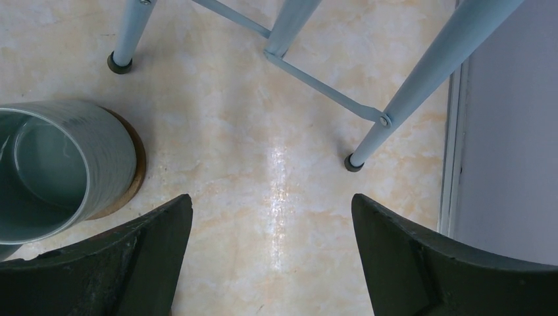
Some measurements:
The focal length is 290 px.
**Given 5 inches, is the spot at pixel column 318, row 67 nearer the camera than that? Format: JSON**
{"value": false}

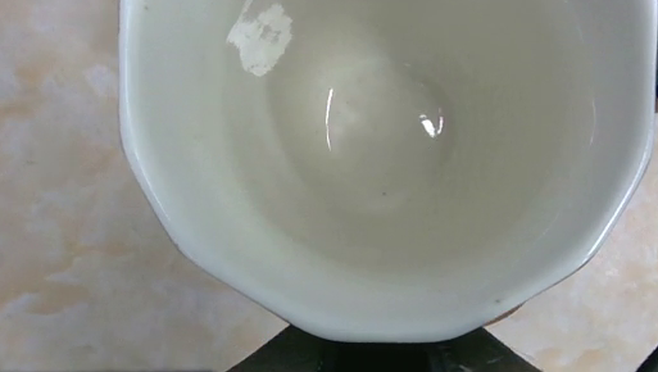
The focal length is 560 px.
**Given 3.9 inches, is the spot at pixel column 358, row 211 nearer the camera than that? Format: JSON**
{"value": false}

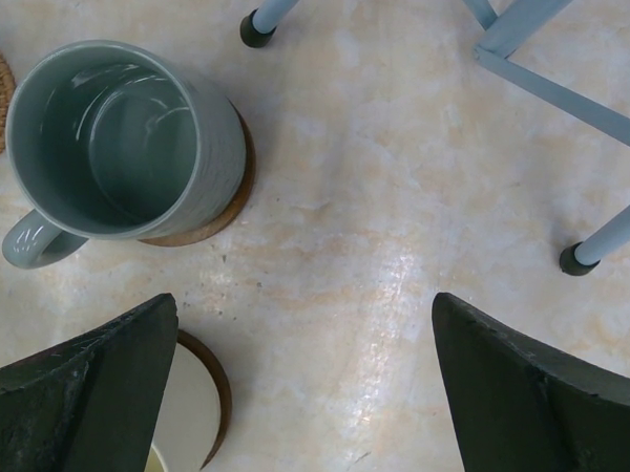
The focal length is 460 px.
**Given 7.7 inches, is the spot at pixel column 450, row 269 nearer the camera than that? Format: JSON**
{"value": false}

